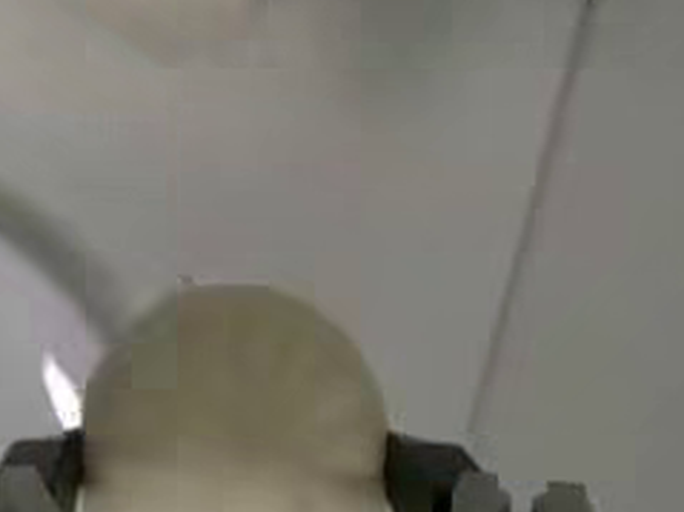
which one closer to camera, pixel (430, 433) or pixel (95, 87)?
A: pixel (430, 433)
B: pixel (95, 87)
B
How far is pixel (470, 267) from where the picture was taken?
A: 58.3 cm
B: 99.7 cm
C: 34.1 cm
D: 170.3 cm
A
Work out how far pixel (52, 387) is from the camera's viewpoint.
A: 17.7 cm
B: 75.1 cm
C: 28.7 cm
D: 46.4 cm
D
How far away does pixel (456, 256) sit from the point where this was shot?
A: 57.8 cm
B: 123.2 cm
A
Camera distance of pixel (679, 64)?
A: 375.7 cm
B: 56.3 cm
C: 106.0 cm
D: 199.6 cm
B
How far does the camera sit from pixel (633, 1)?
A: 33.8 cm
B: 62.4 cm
B
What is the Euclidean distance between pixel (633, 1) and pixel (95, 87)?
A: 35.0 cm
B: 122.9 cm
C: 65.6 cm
A
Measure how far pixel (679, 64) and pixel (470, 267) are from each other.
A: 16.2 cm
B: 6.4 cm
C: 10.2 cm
A
